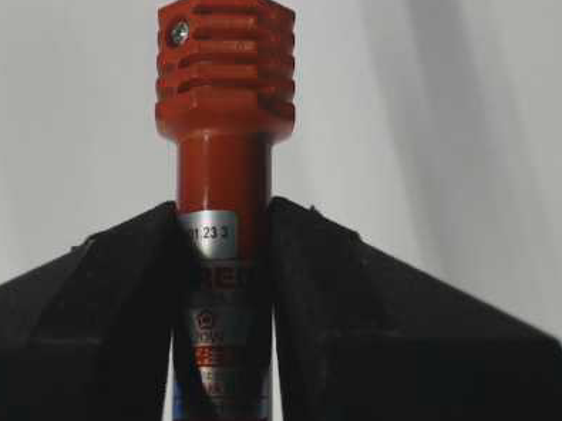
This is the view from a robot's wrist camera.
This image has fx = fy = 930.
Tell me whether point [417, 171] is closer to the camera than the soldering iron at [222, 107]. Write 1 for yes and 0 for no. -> 0
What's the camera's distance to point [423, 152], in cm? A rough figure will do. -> 24
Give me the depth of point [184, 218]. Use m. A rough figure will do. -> 0.15
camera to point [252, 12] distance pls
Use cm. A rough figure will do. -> 15
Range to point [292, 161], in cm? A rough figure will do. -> 24
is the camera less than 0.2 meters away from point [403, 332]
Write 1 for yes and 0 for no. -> 1
